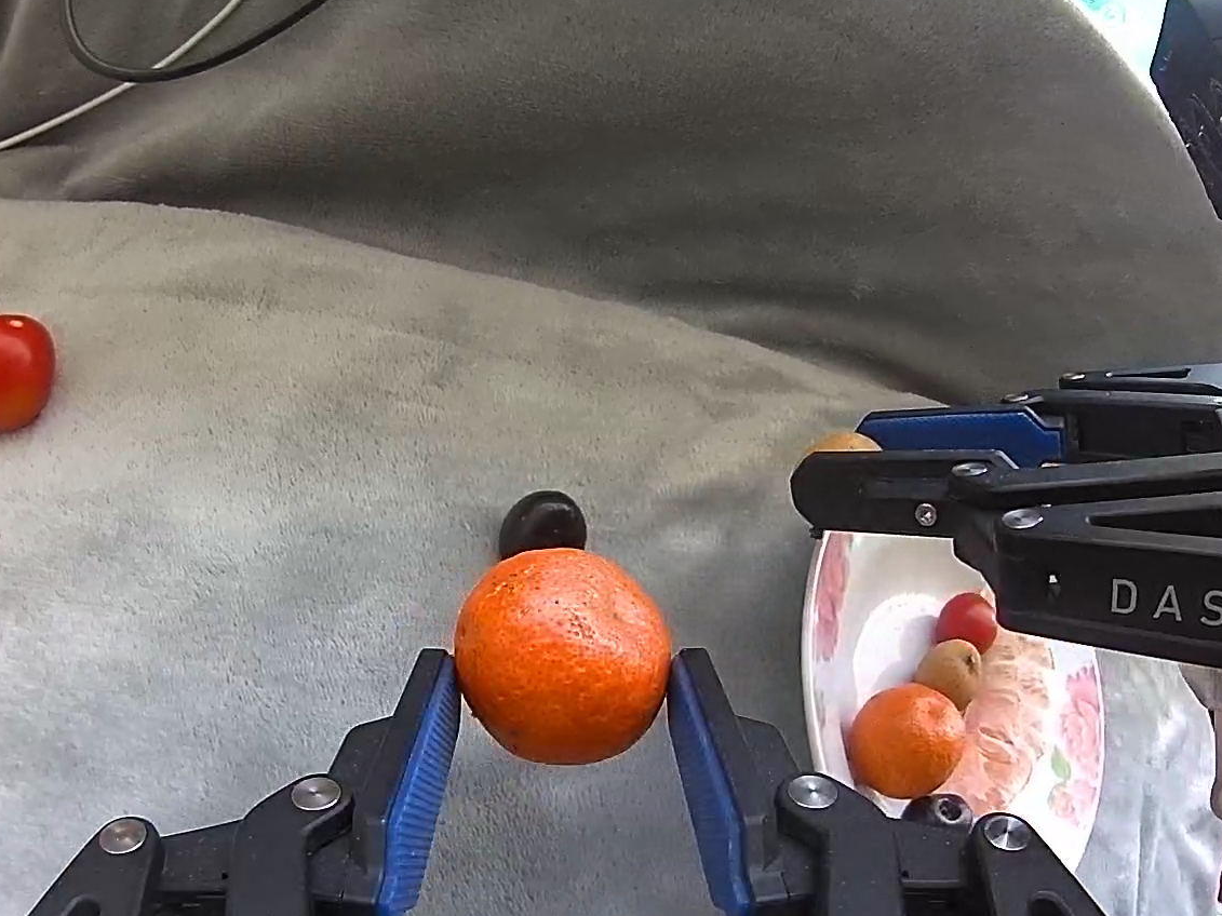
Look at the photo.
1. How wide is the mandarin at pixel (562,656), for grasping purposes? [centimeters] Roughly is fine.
About 4 centimeters.
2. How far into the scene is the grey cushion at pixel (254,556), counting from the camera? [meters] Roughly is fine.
About 0.16 meters.
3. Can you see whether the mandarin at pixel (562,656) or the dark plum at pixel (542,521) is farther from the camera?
The dark plum.
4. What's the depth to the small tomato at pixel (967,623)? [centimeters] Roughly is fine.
About 21 centimeters.
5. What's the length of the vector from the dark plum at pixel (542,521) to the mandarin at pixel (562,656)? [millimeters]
About 71 millimeters.
